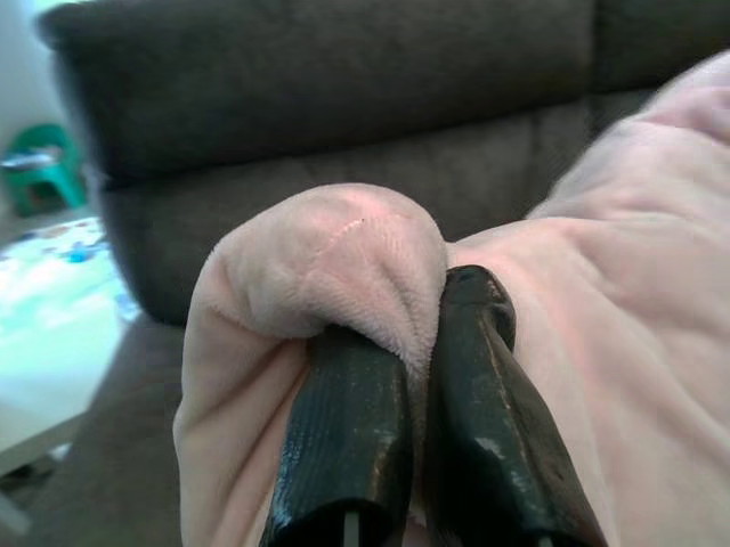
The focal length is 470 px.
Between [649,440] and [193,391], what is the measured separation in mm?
105

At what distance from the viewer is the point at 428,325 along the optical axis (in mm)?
69

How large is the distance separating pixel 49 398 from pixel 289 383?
1004mm

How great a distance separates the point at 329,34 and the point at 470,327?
0.548 meters

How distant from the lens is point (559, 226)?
151 mm

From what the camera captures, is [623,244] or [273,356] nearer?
[273,356]

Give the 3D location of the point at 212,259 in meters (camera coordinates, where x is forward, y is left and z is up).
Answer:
(0.095, 0.032, 0.002)

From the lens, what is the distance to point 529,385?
0.064 m

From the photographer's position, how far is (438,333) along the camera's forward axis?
69 mm

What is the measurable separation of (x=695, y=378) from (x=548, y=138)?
2.014 ft

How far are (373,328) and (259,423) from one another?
5.3cm

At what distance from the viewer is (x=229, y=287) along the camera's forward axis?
8.8 centimetres

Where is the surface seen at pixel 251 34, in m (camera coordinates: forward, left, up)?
(0.522, 0.135, 0.266)

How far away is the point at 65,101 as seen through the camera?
556 mm

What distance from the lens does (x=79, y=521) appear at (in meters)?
0.396

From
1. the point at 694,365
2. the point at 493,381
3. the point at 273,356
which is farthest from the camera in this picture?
the point at 694,365

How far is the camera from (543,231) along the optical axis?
0.147 m

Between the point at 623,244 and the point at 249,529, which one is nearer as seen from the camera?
the point at 249,529

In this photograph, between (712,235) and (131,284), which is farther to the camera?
(131,284)

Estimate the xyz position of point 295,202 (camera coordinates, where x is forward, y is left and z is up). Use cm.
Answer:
(8.7, 1.4, 1.3)

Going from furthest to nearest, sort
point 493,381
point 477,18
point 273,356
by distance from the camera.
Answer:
point 477,18, point 273,356, point 493,381

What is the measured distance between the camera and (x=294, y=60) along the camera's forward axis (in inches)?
21.01

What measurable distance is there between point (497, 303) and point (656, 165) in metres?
0.135
